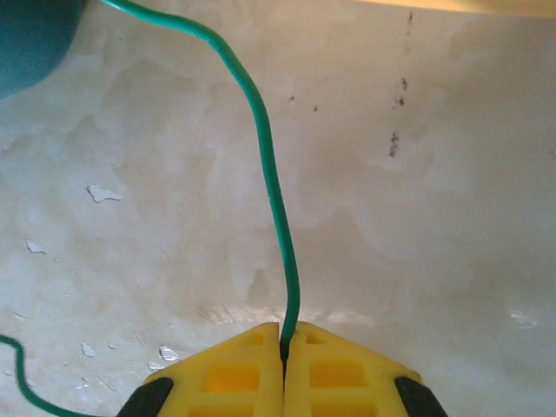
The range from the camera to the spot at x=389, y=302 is 10.6 cm.
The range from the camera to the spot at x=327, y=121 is 10.2 cm.
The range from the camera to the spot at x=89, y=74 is 12.8 cm.
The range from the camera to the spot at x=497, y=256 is 9.3 cm.
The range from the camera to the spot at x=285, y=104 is 10.5 cm.
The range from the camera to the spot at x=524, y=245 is 9.1 cm.
